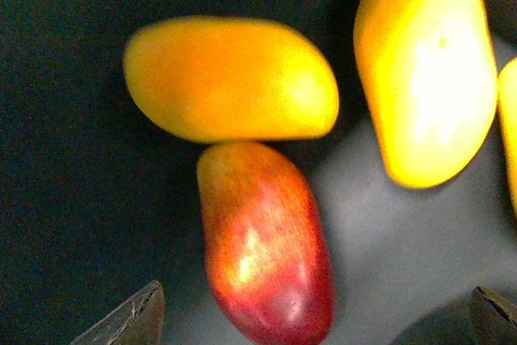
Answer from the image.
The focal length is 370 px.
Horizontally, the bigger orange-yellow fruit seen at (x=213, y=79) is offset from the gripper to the left.
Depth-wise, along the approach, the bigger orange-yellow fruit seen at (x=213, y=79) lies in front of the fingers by 109 mm.
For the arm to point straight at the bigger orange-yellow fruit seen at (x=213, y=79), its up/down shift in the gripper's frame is 37 mm up.
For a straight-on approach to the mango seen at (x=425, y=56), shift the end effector 53 mm to the right and 49 mm up.
